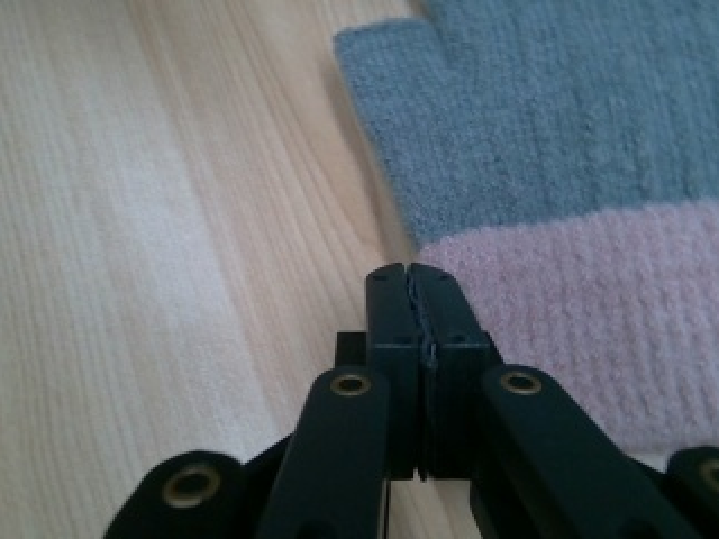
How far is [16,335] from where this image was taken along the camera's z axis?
0.119 metres

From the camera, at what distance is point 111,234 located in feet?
0.411

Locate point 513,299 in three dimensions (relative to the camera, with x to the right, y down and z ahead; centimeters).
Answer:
(2.9, 0.6, 9.3)

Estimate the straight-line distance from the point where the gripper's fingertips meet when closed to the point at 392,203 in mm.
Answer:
27

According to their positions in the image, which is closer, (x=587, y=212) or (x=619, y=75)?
(x=587, y=212)

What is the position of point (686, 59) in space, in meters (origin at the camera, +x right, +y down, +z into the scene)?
(0.085, -0.055, 0.125)

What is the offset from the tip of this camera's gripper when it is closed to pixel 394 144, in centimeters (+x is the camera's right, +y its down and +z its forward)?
(-0.1, -3.8, 1.0)

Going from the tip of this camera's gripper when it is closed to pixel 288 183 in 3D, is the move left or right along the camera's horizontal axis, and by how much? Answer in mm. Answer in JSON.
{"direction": "left", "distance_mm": 29}

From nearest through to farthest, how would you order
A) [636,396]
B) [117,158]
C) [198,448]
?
[636,396]
[198,448]
[117,158]

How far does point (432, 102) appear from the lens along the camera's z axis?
0.410 ft

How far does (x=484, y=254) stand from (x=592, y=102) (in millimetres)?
58

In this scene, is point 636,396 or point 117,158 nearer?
point 636,396

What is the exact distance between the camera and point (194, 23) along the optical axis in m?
0.142

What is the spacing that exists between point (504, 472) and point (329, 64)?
0.115 m

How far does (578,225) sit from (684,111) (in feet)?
0.184

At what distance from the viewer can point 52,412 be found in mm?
114

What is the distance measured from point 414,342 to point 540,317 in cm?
3.1

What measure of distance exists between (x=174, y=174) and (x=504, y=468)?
0.108m

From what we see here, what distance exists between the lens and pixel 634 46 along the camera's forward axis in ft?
0.415

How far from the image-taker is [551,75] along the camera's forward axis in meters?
0.125

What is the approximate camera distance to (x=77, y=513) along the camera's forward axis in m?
0.107

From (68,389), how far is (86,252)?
0.034m

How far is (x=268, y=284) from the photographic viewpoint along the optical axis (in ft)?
0.395

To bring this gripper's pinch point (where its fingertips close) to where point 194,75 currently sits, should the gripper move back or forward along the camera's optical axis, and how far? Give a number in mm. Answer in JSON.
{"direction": "forward", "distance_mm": 25}

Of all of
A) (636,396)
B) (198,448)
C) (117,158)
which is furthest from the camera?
(117,158)

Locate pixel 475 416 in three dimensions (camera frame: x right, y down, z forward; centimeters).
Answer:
(1.7, 2.2, 7.3)
